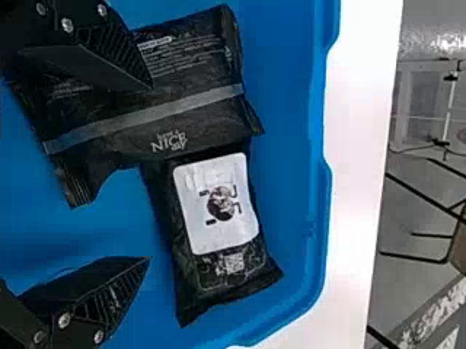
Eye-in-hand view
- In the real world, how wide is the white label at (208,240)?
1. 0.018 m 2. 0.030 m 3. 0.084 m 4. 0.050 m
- 4.
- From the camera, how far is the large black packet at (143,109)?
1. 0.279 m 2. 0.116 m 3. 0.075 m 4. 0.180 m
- 4.
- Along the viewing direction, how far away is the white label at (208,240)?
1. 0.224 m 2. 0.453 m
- 1.
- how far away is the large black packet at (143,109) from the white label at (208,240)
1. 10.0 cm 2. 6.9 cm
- 1.
